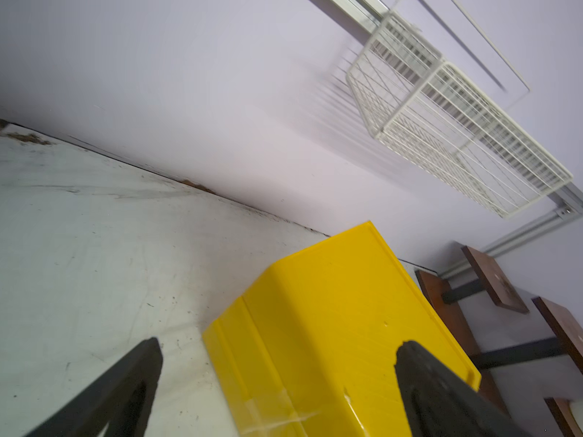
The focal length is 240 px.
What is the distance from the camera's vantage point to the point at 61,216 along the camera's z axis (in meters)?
0.34

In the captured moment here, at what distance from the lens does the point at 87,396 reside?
64 millimetres

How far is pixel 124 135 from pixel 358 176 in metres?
0.45

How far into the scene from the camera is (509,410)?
62.4 cm

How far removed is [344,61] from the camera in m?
0.36

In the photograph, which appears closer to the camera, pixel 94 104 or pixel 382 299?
pixel 382 299

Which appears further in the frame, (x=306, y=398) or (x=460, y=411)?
(x=306, y=398)

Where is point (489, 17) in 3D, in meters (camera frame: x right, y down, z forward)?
(0.255, -0.244, 0.325)

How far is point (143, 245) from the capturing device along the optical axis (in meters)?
0.38

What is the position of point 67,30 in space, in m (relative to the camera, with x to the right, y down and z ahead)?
(-0.293, -0.231, 0.305)

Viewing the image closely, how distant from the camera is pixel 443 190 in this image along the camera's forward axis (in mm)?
564

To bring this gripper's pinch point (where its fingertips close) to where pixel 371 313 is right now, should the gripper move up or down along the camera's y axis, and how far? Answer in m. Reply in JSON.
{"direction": "down", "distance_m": 0.038}

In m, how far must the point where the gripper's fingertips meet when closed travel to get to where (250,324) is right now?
0.16

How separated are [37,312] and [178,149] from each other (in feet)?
0.96

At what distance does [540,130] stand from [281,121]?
1.527 ft

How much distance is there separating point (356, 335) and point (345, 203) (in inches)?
14.86

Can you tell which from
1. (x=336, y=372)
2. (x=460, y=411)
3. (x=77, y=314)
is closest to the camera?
(x=460, y=411)

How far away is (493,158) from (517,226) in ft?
1.16

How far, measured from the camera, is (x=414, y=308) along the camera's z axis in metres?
0.28

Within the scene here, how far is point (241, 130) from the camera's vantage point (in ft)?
1.39

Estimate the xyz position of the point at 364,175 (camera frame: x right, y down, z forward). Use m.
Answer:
(0.148, -0.083, 0.513)

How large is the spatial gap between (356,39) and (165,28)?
25.6cm

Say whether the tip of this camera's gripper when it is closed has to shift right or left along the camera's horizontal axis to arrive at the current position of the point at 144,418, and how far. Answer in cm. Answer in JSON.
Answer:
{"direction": "left", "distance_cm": 4.7}

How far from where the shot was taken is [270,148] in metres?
0.45

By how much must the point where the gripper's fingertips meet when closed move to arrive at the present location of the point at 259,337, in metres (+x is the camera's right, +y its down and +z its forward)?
(-0.028, 0.059, 0.144)

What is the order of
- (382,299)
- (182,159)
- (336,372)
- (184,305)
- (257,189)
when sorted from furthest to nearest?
(257,189) → (182,159) → (184,305) → (382,299) → (336,372)

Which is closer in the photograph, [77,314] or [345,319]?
[345,319]
